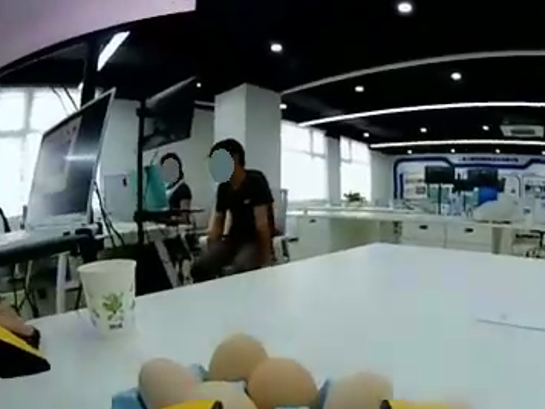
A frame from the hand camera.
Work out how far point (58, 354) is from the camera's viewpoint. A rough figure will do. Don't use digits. Two hundred sixty-two millimetres.
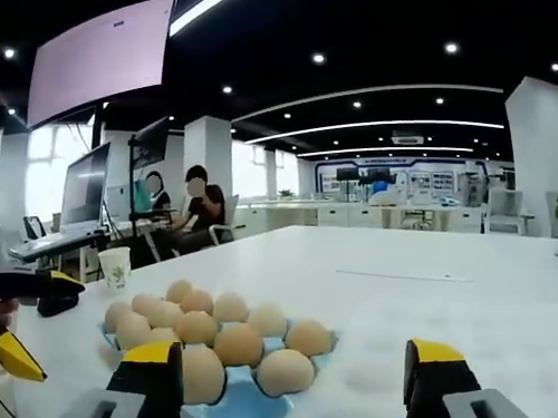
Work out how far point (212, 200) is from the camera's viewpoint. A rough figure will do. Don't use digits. Two thousand one hundred sixty-eight millimetres.
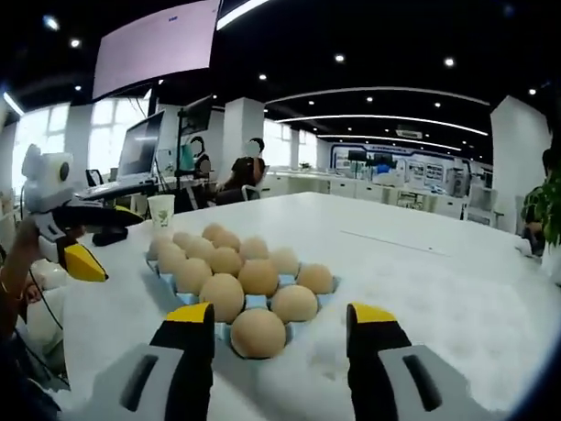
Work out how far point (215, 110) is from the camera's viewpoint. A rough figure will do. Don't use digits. Four thousand seven hundred thirty-eight millimetres.
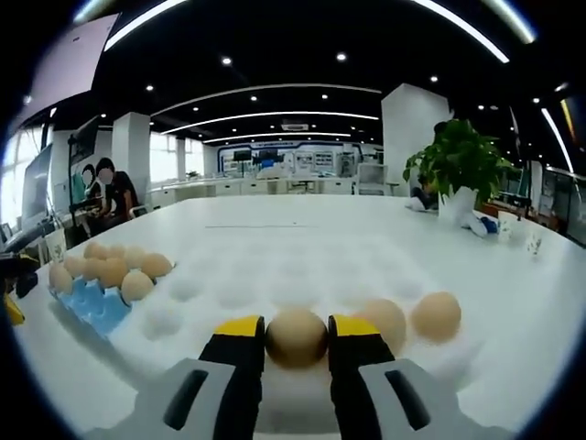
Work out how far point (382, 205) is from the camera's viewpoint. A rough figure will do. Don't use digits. Seven hundred forty-seven millimetres.
